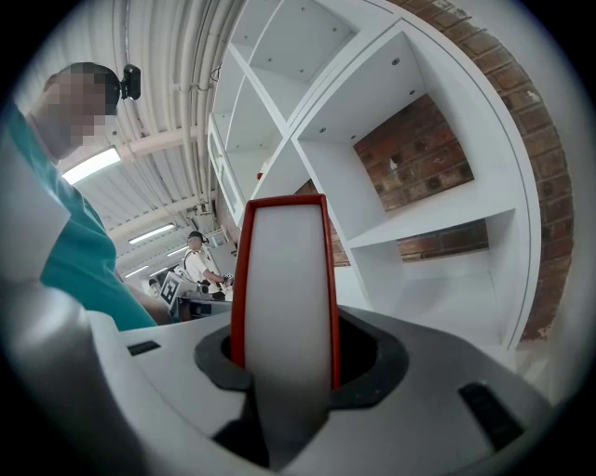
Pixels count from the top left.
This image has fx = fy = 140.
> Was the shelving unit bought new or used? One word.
Unknown
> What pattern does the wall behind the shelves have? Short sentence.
It has a reddish-brown brick pattern.
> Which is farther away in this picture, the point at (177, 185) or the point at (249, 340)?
point at (177, 185)
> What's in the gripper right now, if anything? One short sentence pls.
It's holding an upright white object with a red border.
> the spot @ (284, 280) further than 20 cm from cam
No.
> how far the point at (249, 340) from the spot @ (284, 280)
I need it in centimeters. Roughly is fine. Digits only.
4
